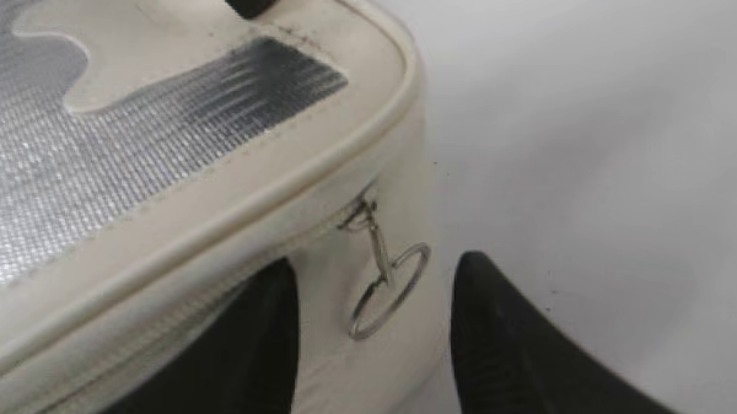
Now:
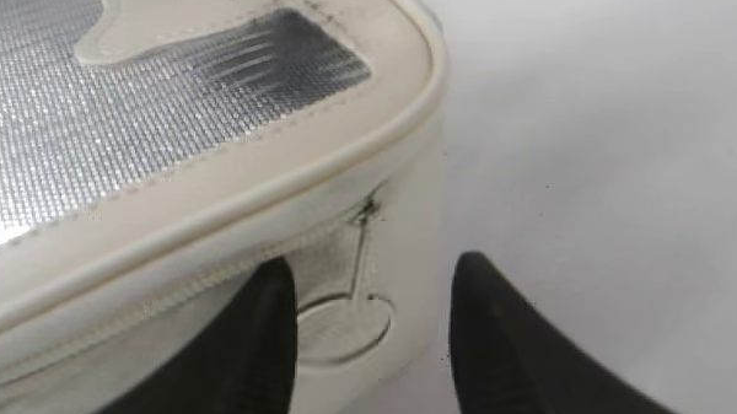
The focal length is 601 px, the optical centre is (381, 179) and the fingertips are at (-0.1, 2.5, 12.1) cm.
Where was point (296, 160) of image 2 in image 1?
[287, 166]
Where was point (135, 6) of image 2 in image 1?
[118, 54]
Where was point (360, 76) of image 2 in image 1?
[337, 86]
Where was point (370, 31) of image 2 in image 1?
[343, 44]
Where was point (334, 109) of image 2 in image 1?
[316, 118]
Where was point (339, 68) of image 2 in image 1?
[317, 81]
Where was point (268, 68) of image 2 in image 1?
[249, 91]
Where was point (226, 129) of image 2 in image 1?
[213, 151]
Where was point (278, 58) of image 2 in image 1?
[258, 81]
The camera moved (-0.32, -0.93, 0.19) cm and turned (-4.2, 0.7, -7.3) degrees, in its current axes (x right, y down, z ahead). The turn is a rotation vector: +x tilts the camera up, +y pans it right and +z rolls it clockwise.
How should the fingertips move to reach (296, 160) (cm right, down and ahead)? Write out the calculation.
Match in image 1: (287, 166)
Lens distortion: small
Without the rotation = (287, 166) rotated by (4.2, -0.7, 7.3) degrees = (284, 109)
Shift in y = 109 - 160 = -51 px
Pixels from centre = 109 - 179 = -70 px
Depth = (focal length · move down - pixels from centre · move ahead) / shift = (601 · (-0.93) - (-70) · 0.19) / (-51) = (-558.93 - (-13.3)) / (-51) = -545.63 / (-51) = 10.7 cm
Right of the camera = (x - centre x) · depth / focal length = (296 - 381) · 10.7 / 601 = -1.5 cm
Down from the camera = (y - centre y) · depth / focal length = (160 - 179) · 10.7 / 601 = -0.3 cm
Offset = (right, down, depth) - fingertips = (-1.5, -0.3, 10.7) - (-0.1, 2.5, 12.1) = (-1.4, -2.8, -1.4) cm
Between the fingers? no
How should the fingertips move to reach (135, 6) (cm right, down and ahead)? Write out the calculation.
Match in image 1: (118, 54)
Lens distortion: small
Without the rotation = (118, 54) rotated by (4.2, -0.7, 7.3) degrees = (125, -27)
Shift in y = -27 - 6 = -33 px
Pixels from centre = -27 - 179 = -206 px
Depth = (focal length · move down - pixels from centre · move ahead) / shift = (601 · (-0.93) - (-206) · 0.19) / (-33) = (-558.93 - (-39.14)) / (-33) = -519.79 / (-33) = 15.8 cm
Right of the camera = (x - centre x) · depth / focal length = (135 - 381) · 15.8 / 601 = -6.5 cm
Down from the camera = (y - centre y) · depth / focal length = (6 - 179) · 15.8 / 601 = -4.5 cm
Offset = (right, down, depth) - fingertips = (-6.5, -4.5, 15.8) - (-0.1, 2.5, 12.1) = (-6.4, -7.0, 3.7) cm
Between the fingers? no
